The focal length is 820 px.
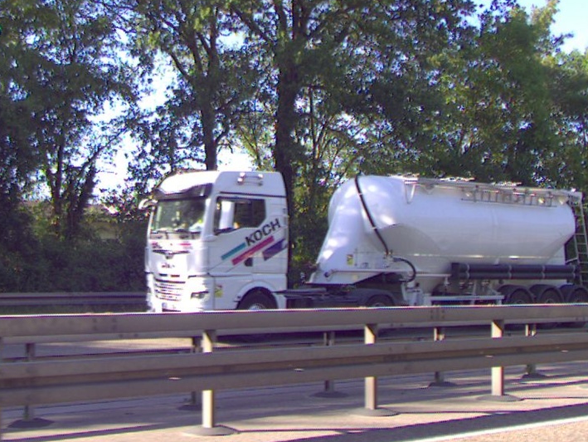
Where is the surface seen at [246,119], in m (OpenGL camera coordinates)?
(-1.85, 3.65, -30.82)

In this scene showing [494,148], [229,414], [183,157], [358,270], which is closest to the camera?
[229,414]

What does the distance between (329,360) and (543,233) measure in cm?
1733

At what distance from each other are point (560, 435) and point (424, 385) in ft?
11.3

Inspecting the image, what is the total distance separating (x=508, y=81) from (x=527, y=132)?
9.21 ft

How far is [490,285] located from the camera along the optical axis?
23.5 metres

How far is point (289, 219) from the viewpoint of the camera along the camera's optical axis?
718 inches

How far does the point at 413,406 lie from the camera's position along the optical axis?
27.8 ft

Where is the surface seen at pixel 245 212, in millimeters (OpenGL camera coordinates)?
(-1060, 170, -17401)

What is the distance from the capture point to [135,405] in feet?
28.7

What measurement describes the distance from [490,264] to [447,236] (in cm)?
177

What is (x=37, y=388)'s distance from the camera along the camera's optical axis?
5.82 meters

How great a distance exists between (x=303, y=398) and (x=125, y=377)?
345 centimetres

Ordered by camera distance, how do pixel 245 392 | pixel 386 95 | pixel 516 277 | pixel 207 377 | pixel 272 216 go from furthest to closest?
pixel 386 95, pixel 516 277, pixel 272 216, pixel 245 392, pixel 207 377

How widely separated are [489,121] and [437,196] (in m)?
18.0

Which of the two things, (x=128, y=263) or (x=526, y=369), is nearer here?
(x=526, y=369)

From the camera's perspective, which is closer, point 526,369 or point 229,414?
point 229,414

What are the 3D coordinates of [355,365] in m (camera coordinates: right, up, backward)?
(0.55, -1.32, -7.95)

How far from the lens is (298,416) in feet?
25.6

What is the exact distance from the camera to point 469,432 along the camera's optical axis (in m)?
7.19

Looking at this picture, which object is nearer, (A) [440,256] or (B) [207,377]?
(B) [207,377]

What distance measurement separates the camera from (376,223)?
2109 cm

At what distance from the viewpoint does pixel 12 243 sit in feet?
76.5
